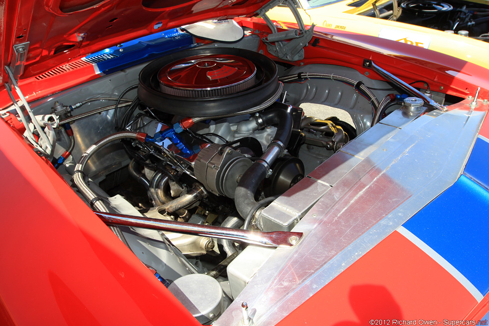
Between the aluminum tube located at x=205, y=230 and the black rubber hose located at x=264, y=160, how much farther out is the latter?
A: 46.3 cm
B: 28.0 cm
C: 16.9 cm
Answer: B
Which is nearer to the camera, would you say: the black cable located at x=119, y=102 or the point at x=333, y=215?
A: the black cable located at x=119, y=102
B: the point at x=333, y=215
Answer: B
Is it the point at x=237, y=108 or the point at x=357, y=276 that's closer to the camera?
A: the point at x=237, y=108
B: the point at x=357, y=276
Answer: B
